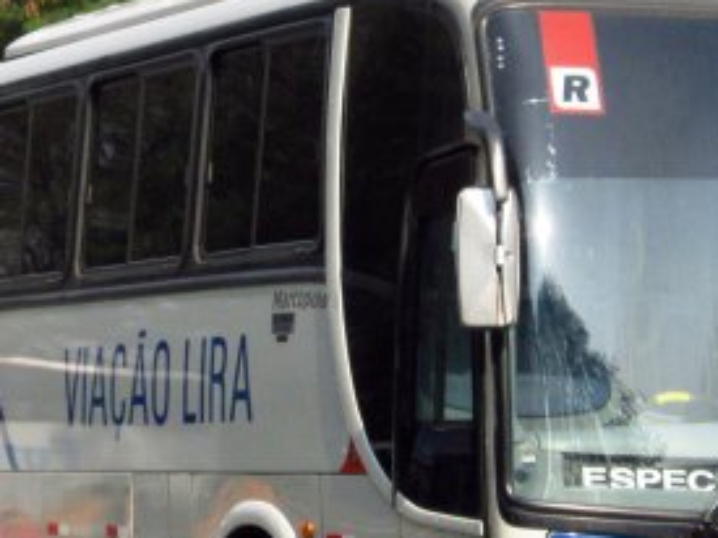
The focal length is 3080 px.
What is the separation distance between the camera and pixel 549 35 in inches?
449

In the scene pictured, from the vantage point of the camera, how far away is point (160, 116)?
46.4 feet

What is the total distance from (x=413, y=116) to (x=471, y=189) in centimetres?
108

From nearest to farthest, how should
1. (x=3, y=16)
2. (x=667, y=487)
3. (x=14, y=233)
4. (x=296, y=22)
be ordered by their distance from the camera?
(x=667, y=487) < (x=296, y=22) < (x=14, y=233) < (x=3, y=16)

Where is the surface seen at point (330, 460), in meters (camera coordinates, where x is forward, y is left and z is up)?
(12.19, 0.11, -0.76)

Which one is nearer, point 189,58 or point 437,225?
point 437,225

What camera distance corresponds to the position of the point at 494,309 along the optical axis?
1065 centimetres

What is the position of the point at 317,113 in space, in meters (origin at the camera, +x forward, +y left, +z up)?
(12.56, 0.17, 0.63)

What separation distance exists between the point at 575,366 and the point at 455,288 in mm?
639

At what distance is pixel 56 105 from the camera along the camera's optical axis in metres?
15.3

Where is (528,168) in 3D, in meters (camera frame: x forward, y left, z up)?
(11.08, -0.61, 0.36)

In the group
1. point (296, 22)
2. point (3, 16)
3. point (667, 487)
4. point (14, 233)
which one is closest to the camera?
point (667, 487)

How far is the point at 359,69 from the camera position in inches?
482

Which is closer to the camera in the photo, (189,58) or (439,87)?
(439,87)

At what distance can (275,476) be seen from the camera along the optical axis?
1272 centimetres

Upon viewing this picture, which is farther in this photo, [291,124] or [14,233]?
[14,233]

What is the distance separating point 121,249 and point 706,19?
3.68 m

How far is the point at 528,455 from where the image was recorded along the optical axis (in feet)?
35.5

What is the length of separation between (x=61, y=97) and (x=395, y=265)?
157 inches

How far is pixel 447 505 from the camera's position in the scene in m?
11.2

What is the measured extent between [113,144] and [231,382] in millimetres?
1969

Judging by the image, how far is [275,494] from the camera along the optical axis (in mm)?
12725

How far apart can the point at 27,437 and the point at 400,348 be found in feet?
13.7
